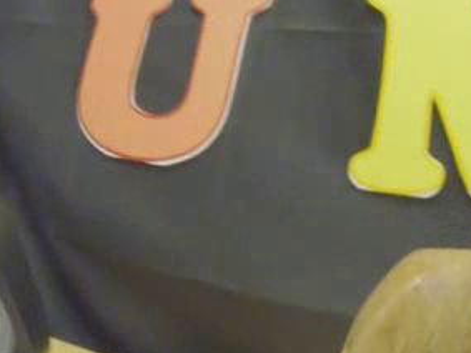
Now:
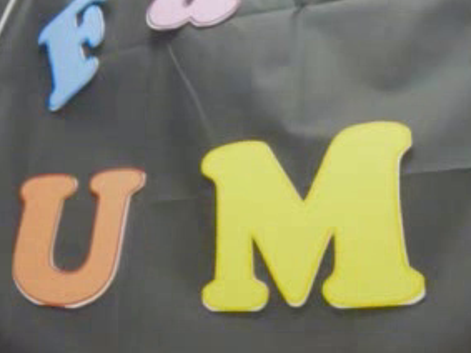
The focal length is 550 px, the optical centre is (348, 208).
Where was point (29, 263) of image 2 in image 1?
[100, 100]
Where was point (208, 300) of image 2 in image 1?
[357, 174]
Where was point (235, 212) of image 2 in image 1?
[411, 61]
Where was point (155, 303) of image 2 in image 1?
[277, 168]
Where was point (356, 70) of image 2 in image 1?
out of view
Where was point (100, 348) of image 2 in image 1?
[195, 223]
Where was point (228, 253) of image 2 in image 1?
[395, 115]
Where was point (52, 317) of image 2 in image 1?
[130, 175]
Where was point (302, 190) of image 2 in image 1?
out of view
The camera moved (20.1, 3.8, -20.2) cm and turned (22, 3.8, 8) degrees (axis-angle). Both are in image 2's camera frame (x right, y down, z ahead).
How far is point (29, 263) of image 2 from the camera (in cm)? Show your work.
In image 1: (100, 100)
Lens distortion: too large to triangulate
Estimated depth ≈ 96.5 cm
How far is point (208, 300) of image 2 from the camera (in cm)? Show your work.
In image 1: (357, 174)
Lens distortion: too large to triangulate
Estimated depth ≈ 83.3 cm
